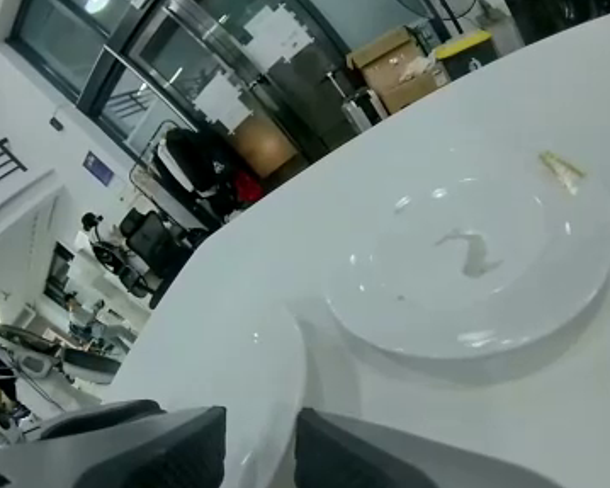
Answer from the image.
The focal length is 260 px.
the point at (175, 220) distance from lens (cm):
299.7
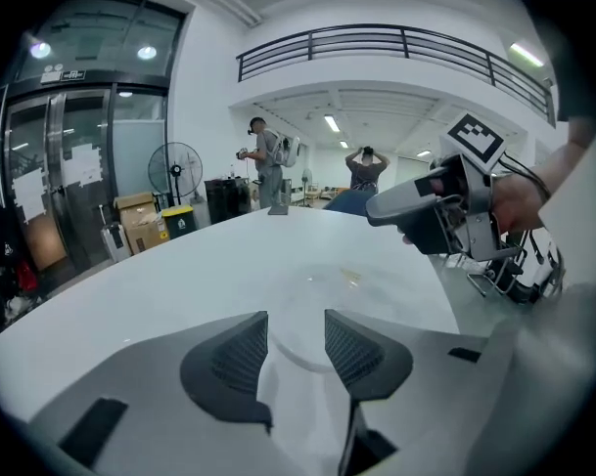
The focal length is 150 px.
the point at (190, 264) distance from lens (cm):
24.6
